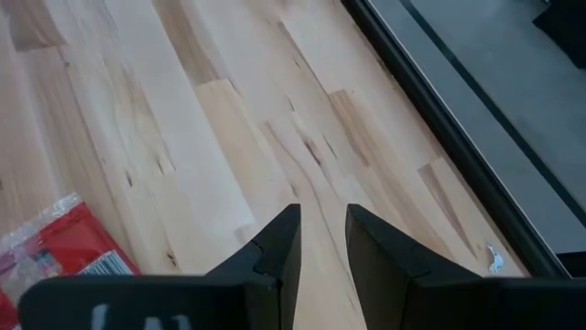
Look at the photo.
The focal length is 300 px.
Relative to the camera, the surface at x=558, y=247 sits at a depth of 283 mm.
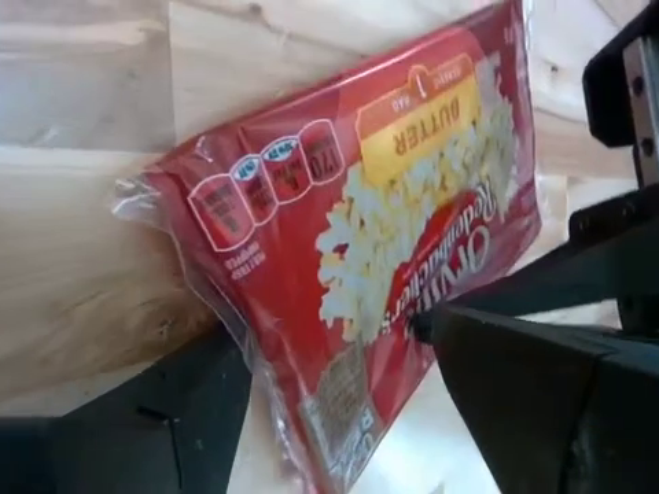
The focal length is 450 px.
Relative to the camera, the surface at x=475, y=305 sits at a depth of 151 mm.
